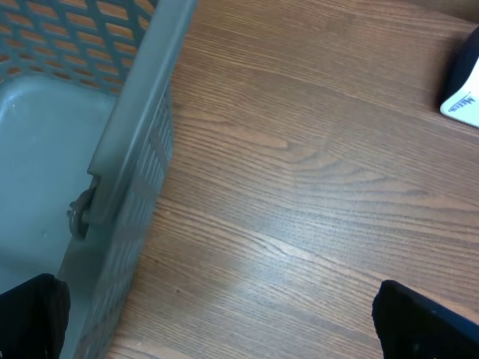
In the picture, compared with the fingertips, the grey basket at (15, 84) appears higher.
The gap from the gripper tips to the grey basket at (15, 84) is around 16 inches.
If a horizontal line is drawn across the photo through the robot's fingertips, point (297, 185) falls above it.
